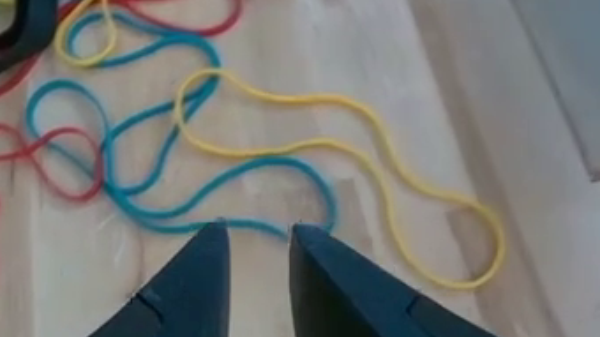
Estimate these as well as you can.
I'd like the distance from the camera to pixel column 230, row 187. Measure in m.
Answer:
roughly 0.232 m
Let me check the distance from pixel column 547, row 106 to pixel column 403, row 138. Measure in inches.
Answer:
roughly 2.4 in
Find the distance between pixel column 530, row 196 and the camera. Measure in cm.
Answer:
roughly 23.4 cm
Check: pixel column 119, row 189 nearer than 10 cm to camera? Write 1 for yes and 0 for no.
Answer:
0
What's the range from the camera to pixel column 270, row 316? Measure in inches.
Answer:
roughly 8.4 in
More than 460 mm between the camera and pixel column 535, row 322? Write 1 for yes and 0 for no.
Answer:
0
